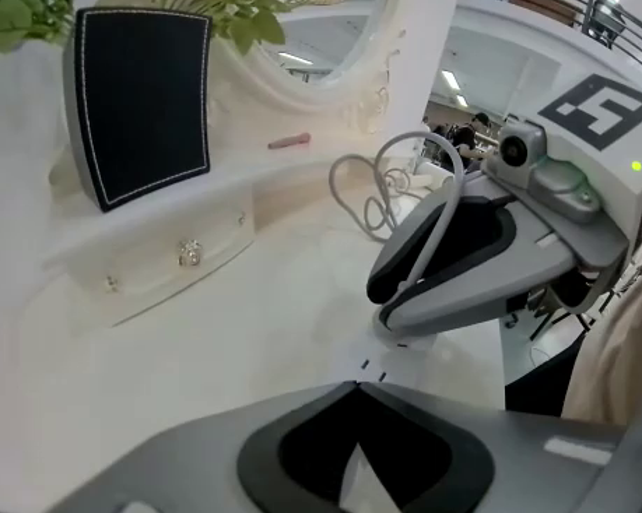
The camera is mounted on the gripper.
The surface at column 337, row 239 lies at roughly twenty-nine centimetres from the camera.
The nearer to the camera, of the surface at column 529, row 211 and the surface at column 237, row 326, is the surface at column 529, row 211.
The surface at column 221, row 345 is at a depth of fifteen centimetres.
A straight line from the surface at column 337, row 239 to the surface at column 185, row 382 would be twenty-three centimetres long.
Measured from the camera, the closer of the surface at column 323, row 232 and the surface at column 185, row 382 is the surface at column 185, row 382.
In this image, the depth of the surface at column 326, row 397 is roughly eight centimetres.
